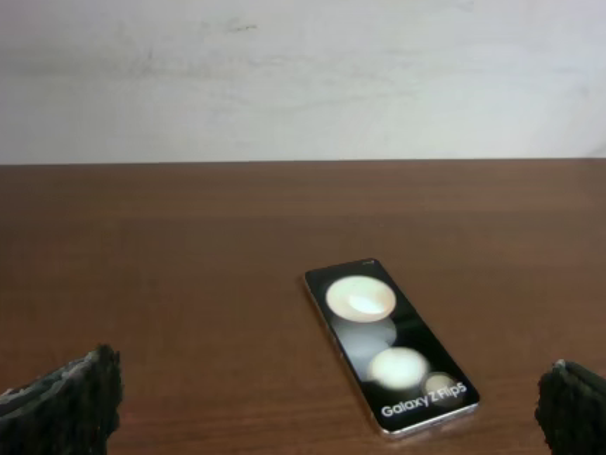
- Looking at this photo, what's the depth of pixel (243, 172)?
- Around 59.2 centimeters
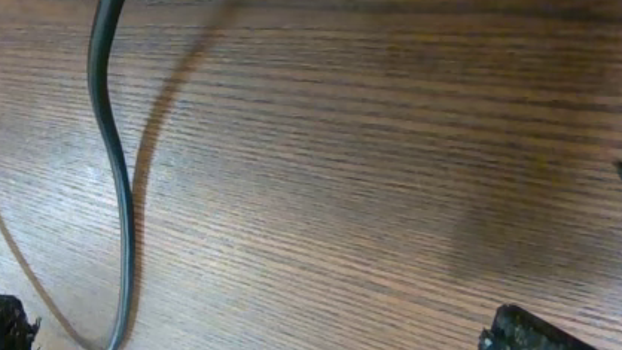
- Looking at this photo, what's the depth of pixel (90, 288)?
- Around 18.9 centimeters
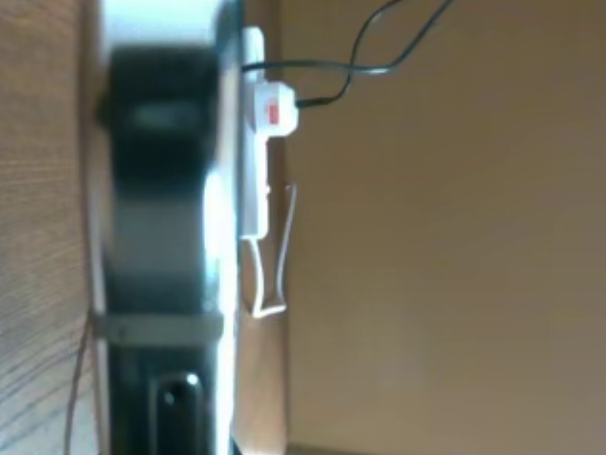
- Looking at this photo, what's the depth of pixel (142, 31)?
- Around 5.3 centimeters
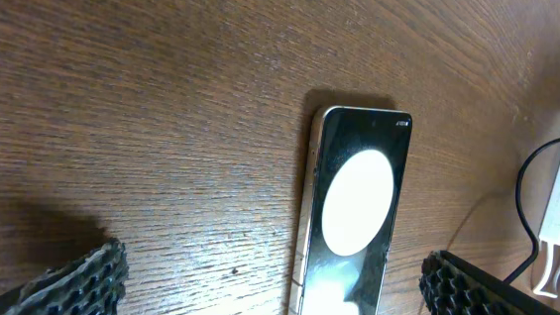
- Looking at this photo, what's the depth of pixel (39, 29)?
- Around 7.9 centimeters
